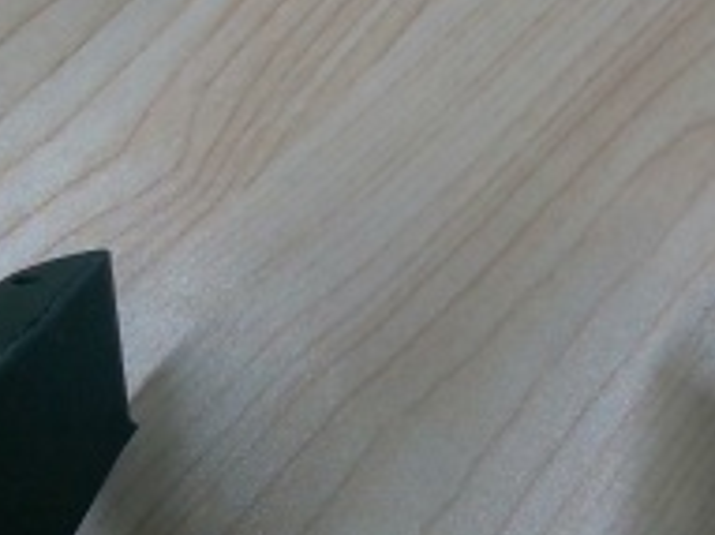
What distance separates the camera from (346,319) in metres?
0.109

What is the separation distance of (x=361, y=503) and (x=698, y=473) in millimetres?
42

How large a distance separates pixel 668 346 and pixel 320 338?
46 millimetres

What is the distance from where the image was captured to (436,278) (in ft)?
0.365

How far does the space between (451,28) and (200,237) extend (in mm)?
54

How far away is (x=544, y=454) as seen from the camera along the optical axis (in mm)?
100

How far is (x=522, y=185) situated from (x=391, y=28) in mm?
36

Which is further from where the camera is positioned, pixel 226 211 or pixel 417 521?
pixel 226 211

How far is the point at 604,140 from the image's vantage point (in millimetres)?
122

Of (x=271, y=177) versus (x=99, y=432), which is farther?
(x=271, y=177)

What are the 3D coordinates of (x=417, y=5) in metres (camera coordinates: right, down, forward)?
(0.010, -0.043, 0.135)

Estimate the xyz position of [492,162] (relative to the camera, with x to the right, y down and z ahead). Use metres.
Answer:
(0.020, -0.015, 0.120)

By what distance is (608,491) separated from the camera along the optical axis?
9.7 centimetres

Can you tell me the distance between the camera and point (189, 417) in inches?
4.04

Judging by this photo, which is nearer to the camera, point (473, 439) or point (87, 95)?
point (473, 439)

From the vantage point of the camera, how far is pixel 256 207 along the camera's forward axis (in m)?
0.117

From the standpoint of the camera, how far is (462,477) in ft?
0.323

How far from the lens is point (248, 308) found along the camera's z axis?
110 mm

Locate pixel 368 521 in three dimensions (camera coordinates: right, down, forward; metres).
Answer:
(0.001, 0.030, 0.096)

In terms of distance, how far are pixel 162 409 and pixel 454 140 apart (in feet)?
0.188
